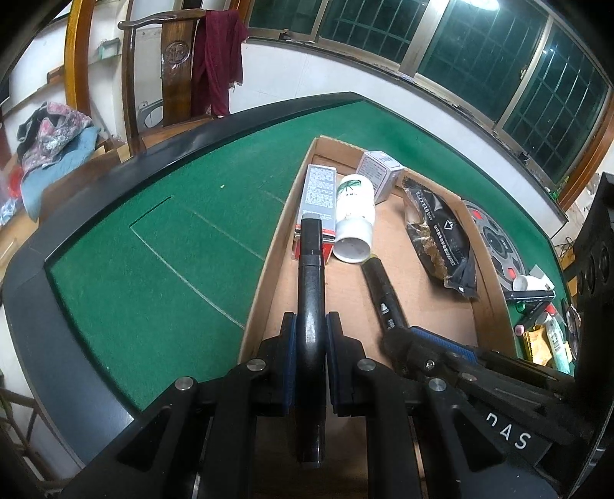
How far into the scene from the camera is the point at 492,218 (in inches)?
13.74

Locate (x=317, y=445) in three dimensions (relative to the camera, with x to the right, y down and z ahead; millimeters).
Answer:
(5, 87, 86)

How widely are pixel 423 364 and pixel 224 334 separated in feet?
0.362

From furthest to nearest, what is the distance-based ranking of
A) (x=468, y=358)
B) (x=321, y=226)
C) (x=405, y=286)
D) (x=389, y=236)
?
(x=389, y=236)
(x=405, y=286)
(x=321, y=226)
(x=468, y=358)

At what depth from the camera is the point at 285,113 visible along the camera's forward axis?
327mm

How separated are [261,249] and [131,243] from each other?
0.103 metres

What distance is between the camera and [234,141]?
0.819ft

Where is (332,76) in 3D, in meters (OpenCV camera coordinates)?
(0.142, -1.057, 1.058)

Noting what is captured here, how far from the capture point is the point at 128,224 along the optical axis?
148 mm

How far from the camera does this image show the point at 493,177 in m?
0.974

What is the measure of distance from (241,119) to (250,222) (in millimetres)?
196

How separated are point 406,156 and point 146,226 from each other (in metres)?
0.403

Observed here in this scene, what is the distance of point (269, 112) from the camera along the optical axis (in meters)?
0.315

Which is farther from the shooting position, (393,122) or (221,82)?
(221,82)

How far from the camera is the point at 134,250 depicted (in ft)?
0.453

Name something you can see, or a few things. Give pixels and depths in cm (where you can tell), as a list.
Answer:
- long grey box [317, 200]: 17.2 cm
- red cloth [218, 56]
- black packet [441, 234]: 19.0 cm
- round grey disc [499, 246]: 29.5 cm
- shallow cardboard tray [265, 269]: 11.7 cm
- white bottle [355, 219]: 16.5 cm

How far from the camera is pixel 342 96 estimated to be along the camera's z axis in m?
0.516

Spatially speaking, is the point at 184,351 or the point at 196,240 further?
the point at 196,240
